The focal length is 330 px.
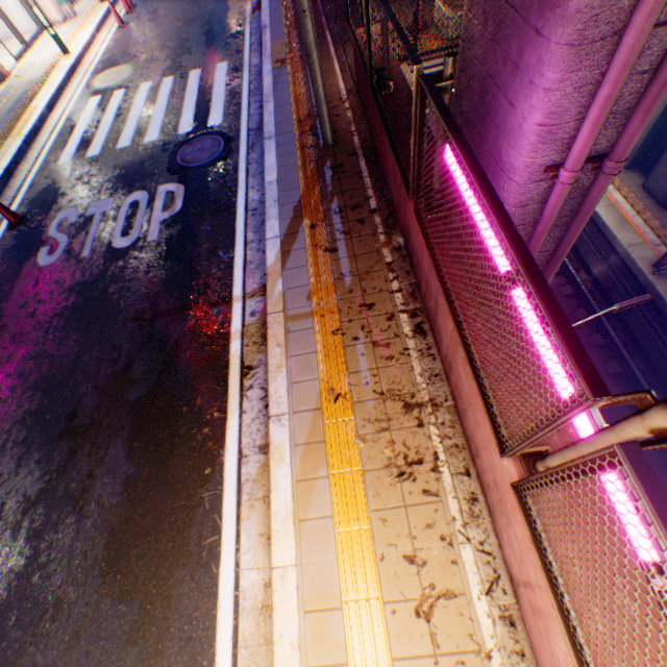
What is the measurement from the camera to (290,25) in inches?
357

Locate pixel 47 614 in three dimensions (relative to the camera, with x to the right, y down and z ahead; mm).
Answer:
(-2821, 2770, 3289)

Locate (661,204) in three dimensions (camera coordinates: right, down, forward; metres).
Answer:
(11.11, -4.36, 11.30)

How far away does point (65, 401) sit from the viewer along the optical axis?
14.8 feet

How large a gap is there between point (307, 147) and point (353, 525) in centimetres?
602

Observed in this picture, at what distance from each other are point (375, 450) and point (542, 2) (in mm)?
4881

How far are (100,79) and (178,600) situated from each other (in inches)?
531

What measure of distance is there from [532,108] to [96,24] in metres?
16.3

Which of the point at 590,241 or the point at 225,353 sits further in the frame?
the point at 590,241

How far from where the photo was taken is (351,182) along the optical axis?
5402mm

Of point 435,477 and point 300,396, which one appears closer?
point 435,477

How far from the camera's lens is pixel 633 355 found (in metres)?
10.4

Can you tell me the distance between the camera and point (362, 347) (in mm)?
3910

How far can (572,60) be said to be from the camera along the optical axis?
11.3 ft

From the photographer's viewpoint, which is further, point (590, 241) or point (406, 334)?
point (590, 241)

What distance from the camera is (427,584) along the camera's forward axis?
9.00ft

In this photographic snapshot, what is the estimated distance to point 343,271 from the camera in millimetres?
4523

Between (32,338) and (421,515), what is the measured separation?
6.10 metres

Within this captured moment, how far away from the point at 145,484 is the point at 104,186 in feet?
21.0

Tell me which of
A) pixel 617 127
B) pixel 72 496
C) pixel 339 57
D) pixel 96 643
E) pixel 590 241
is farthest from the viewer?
pixel 590 241

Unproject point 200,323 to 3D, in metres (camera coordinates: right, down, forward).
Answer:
(-1.90, -0.14, 4.77)

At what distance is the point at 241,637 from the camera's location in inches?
116

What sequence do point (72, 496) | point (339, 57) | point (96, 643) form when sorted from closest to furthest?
point (96, 643) < point (72, 496) < point (339, 57)
